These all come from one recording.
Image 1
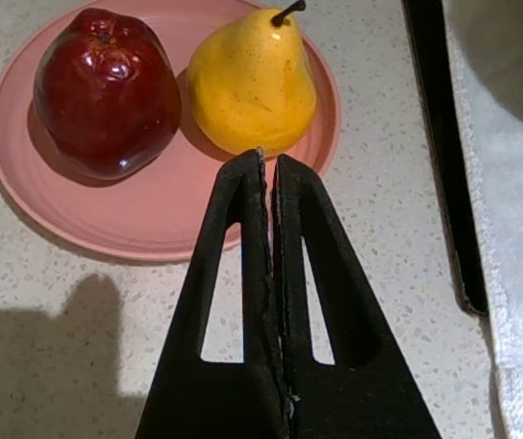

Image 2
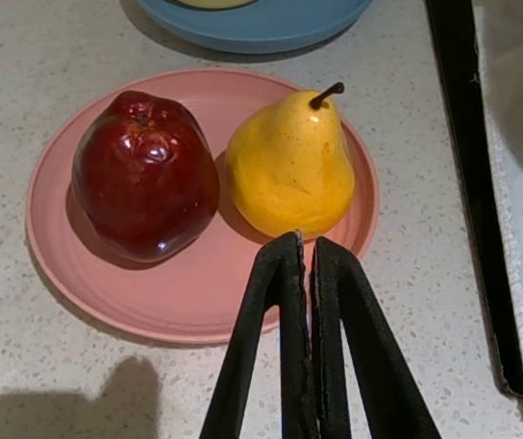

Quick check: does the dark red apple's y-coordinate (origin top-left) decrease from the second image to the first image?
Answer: Yes
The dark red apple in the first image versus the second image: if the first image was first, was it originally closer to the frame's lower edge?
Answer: No
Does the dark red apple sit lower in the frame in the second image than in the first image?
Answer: Yes
